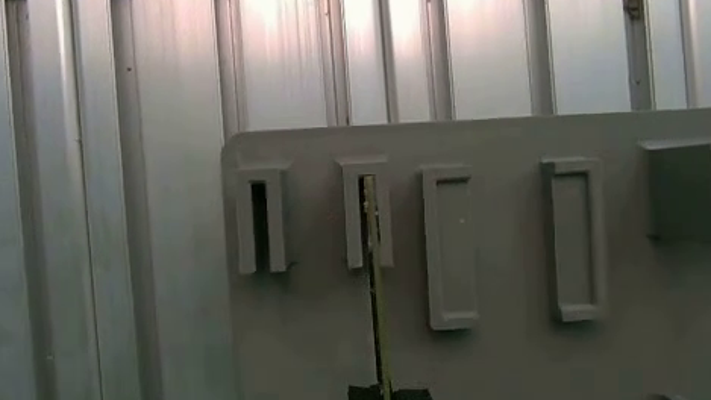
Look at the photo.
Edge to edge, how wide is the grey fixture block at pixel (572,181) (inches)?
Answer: To grasp the grey fixture block at pixel (572,181), the gripper must open about 0.8 in.
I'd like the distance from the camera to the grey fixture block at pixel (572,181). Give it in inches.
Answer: The grey fixture block at pixel (572,181) sits 8.5 in from the camera.
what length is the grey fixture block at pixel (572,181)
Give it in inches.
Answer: In real life, the grey fixture block at pixel (572,181) is about 2.3 in long.
